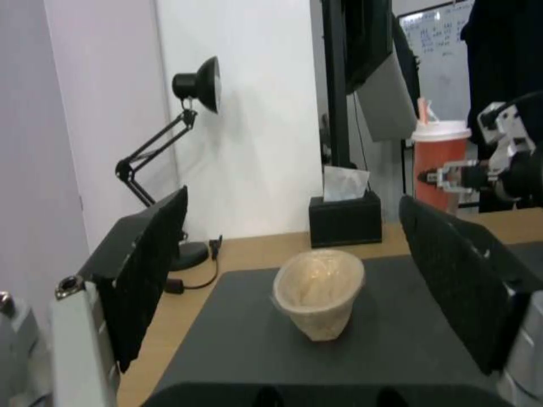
Operator: What depth would a depth sensor at the camera report for the beige shallow bowl, in centimetres? Just the number.
Robot: 54.0
Operator: Find the depth of the black tissue box. Report lengths in centimetres. Just the number.
Robot: 78.5
Operator: How long would the black tissue box be if I held it up to a ruler, in centimetres? Just the number.
Robot: 19.5
